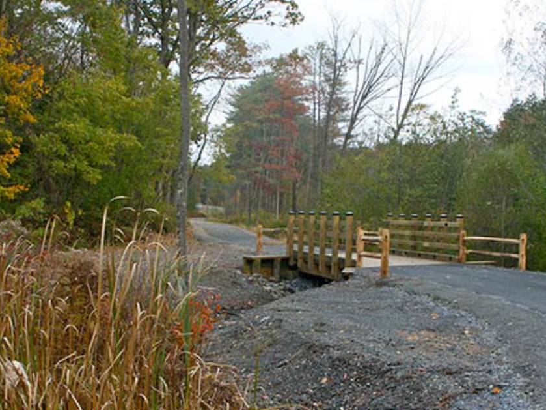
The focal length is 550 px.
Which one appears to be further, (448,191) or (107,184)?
(448,191)

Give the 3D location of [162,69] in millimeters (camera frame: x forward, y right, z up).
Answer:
(15587, -3157, 3862)

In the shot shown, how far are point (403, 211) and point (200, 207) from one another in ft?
99.1

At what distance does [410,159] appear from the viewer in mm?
17583

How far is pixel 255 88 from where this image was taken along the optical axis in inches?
1505

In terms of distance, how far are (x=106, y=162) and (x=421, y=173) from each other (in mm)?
9896

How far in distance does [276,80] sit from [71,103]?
893 inches

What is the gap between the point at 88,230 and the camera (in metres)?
13.9

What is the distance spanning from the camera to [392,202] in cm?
1808

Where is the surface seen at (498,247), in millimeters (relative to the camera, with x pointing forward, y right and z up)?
(15070, 6152, -1156)

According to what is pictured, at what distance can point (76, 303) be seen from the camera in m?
3.19

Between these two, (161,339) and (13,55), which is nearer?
(161,339)

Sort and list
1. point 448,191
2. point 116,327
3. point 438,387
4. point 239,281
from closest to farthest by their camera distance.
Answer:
point 116,327, point 438,387, point 239,281, point 448,191

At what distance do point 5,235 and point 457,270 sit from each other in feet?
25.4

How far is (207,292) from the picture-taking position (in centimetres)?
803

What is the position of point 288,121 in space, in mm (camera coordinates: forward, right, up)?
(33393, 947, 5074)

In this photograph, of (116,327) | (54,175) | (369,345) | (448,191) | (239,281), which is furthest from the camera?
(448,191)

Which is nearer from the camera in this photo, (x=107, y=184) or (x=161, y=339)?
(x=161, y=339)

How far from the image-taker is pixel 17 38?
11669 millimetres

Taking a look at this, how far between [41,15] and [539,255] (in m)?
13.9

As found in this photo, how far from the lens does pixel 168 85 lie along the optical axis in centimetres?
1525

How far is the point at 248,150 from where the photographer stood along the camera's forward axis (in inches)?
1519

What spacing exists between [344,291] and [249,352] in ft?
9.25
